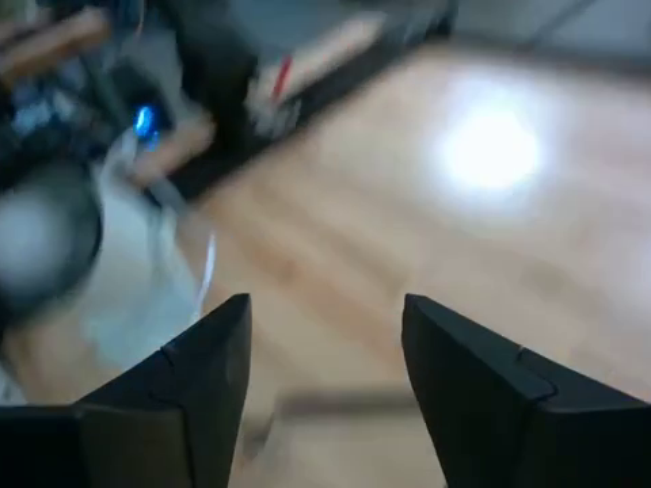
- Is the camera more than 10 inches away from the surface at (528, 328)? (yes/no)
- Yes.
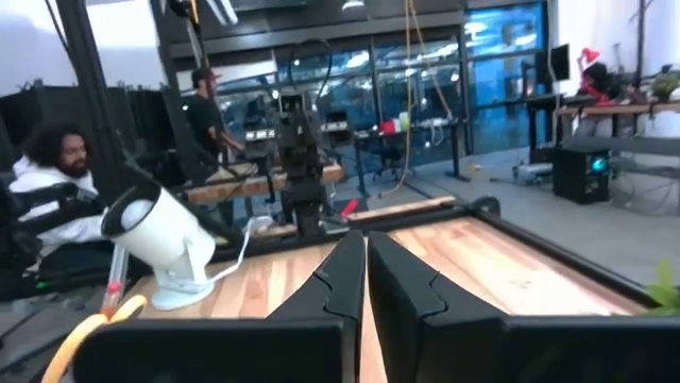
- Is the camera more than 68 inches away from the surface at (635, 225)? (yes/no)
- Yes.
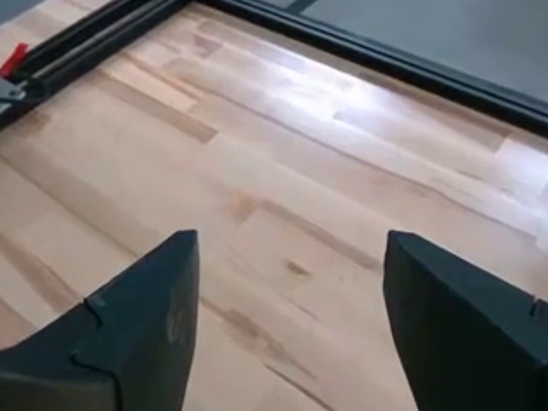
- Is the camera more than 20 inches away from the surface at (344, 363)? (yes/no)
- No.
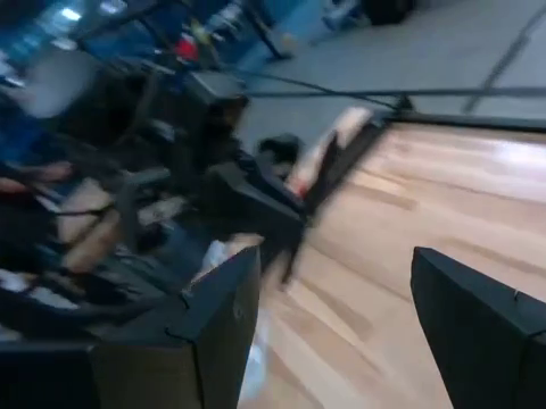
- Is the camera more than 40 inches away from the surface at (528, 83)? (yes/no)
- Yes.
